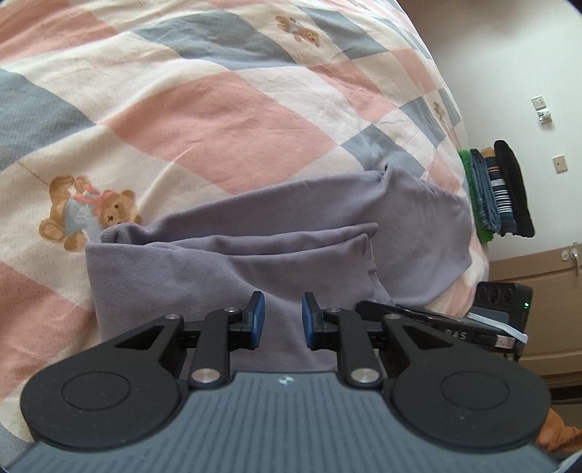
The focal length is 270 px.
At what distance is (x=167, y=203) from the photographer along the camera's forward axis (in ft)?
0.59

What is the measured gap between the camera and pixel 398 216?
0.32 metres

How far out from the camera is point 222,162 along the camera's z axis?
8.08 inches

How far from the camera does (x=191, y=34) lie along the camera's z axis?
0.737 feet

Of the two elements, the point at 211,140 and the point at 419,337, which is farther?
the point at 211,140

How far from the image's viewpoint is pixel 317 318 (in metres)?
0.10

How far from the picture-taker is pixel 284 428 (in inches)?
1.81

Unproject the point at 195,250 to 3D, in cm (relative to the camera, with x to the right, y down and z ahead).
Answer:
(-5.3, 0.8, 15.8)

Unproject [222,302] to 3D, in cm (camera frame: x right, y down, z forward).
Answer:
(-3.8, 4.0, 16.1)

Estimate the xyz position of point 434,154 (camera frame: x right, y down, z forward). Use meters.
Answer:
(0.305, -0.168, 0.487)

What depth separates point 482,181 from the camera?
60.7 centimetres

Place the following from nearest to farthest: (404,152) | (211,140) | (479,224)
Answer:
(211,140), (404,152), (479,224)

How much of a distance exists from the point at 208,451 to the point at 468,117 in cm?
199.7

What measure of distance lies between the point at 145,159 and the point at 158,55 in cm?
11.8

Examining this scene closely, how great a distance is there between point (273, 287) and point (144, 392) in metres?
0.14

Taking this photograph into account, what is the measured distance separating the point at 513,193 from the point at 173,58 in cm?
80.1

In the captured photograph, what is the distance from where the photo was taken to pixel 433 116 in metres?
0.54

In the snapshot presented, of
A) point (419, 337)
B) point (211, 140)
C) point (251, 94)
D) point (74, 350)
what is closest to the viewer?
point (419, 337)

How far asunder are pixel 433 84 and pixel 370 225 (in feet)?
1.82

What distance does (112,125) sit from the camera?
160 mm

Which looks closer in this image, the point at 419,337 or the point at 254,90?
the point at 419,337

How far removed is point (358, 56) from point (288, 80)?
0.725 feet
